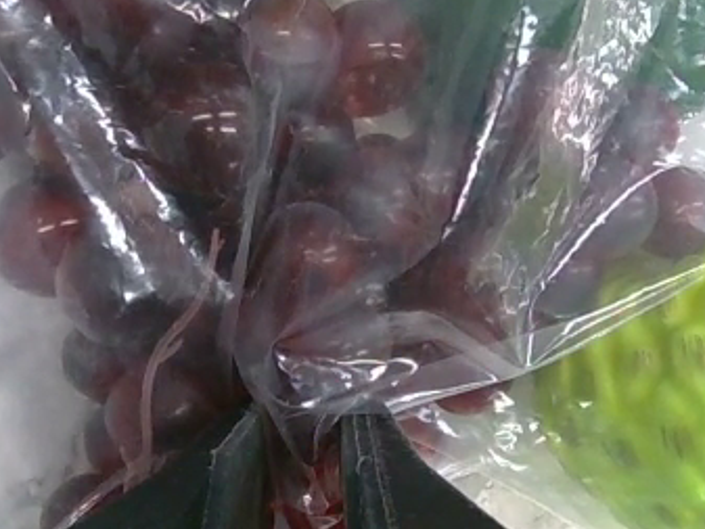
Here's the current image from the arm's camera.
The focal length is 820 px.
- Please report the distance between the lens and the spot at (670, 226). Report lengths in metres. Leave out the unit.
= 0.140
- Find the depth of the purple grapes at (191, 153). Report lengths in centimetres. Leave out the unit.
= 11.4
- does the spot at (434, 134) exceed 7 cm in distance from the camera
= yes
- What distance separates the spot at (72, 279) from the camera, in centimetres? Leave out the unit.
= 11.6
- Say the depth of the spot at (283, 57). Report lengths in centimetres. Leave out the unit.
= 11.5
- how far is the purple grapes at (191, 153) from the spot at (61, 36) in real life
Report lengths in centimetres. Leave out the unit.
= 2.4
